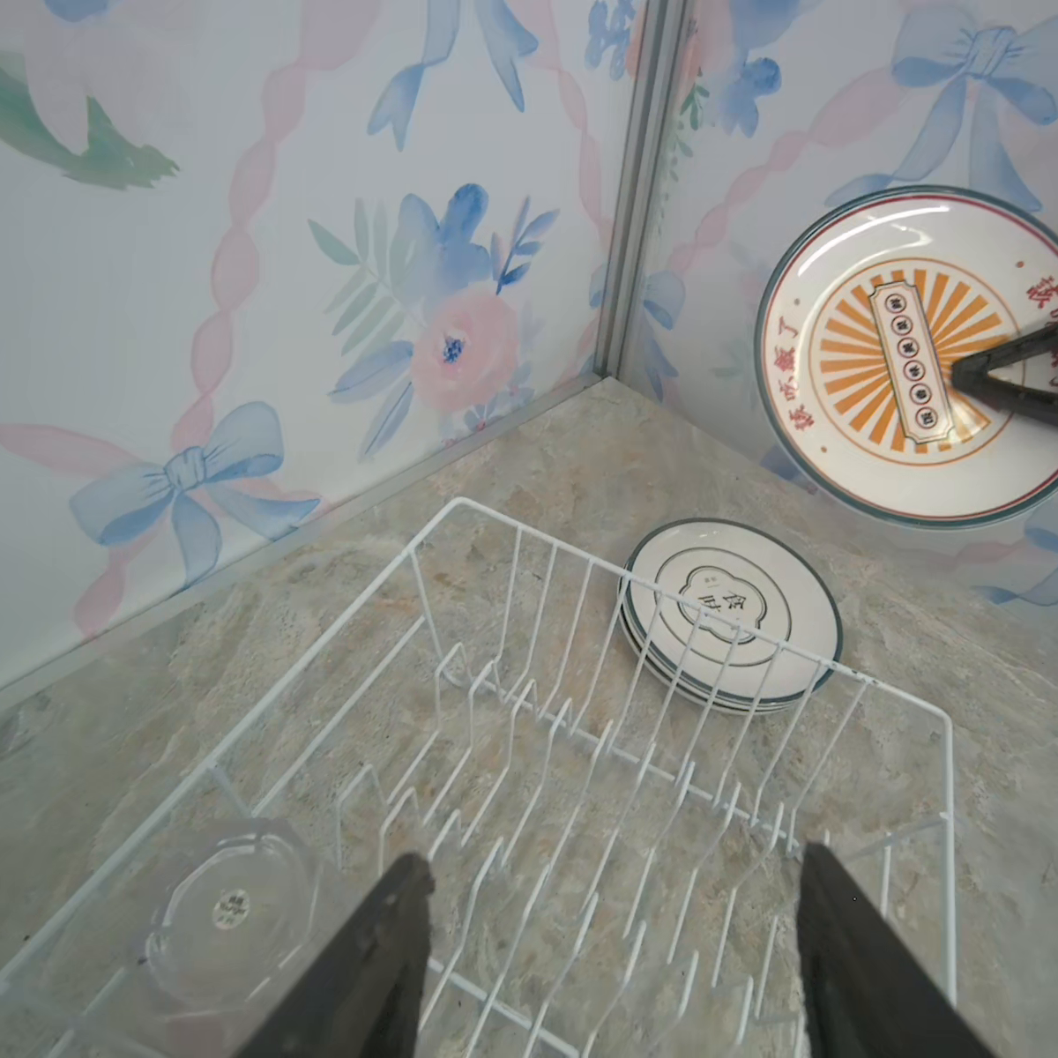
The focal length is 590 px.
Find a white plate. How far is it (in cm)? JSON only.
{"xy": [713, 560], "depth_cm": 52.9}
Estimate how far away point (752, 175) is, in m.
0.602
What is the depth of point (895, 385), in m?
0.324
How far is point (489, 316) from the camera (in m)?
0.606
